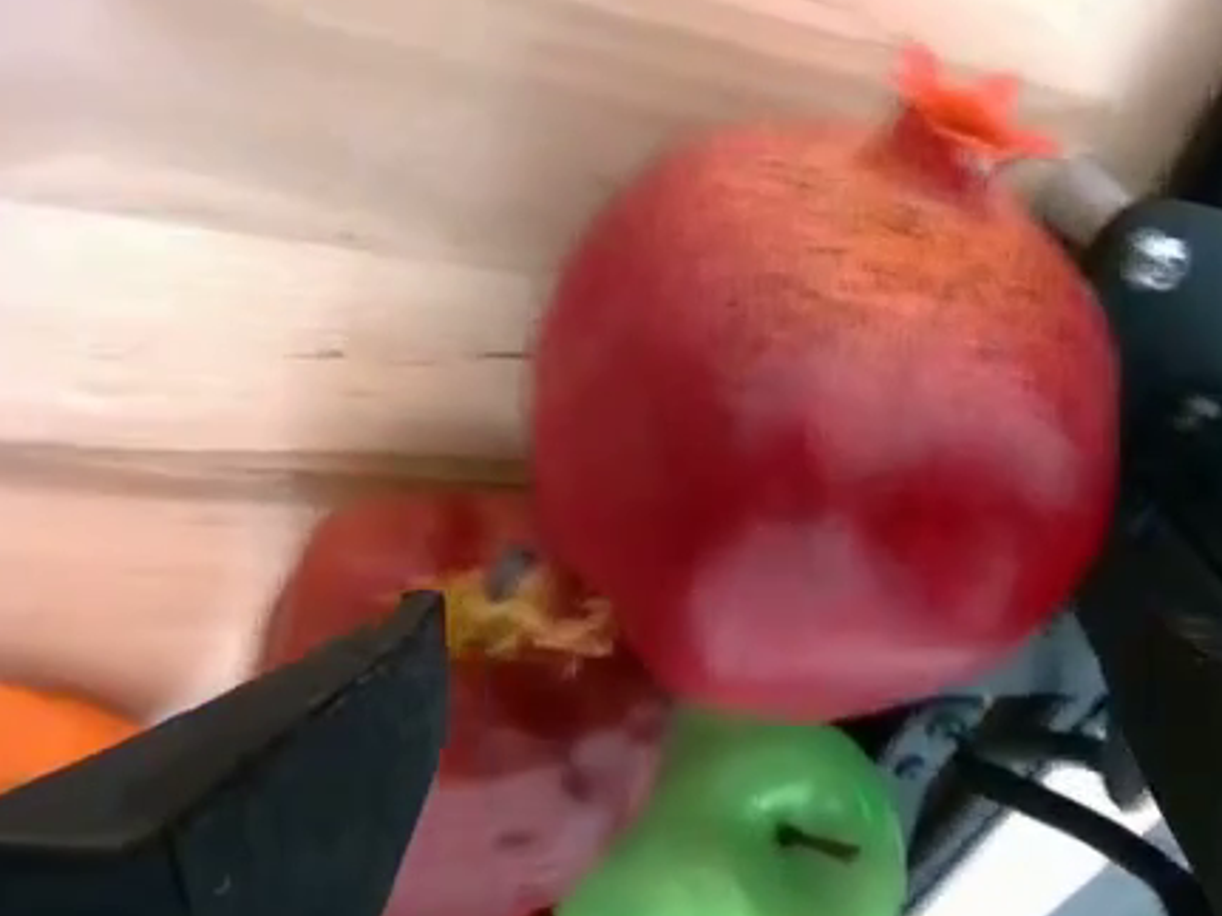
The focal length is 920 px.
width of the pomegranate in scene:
77 mm.
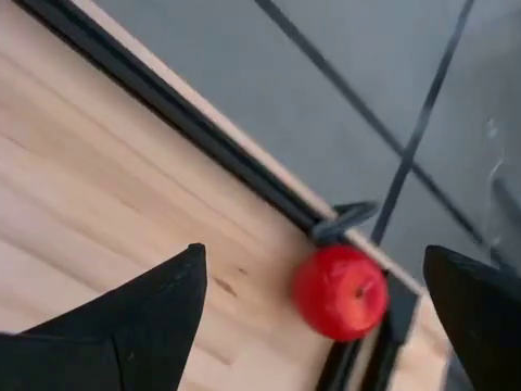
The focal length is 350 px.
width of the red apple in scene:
81 mm.
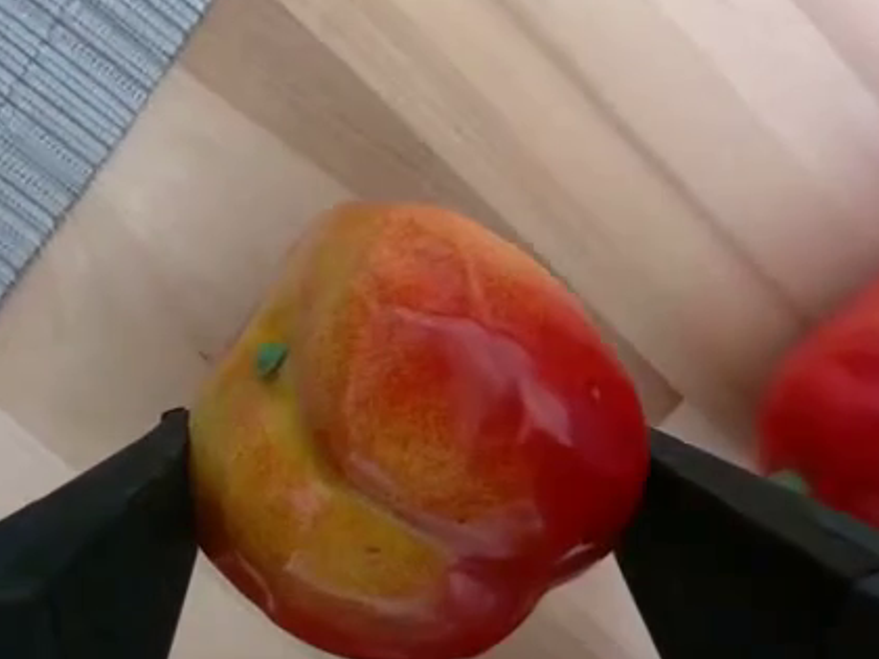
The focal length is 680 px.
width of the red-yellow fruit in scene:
56 mm.
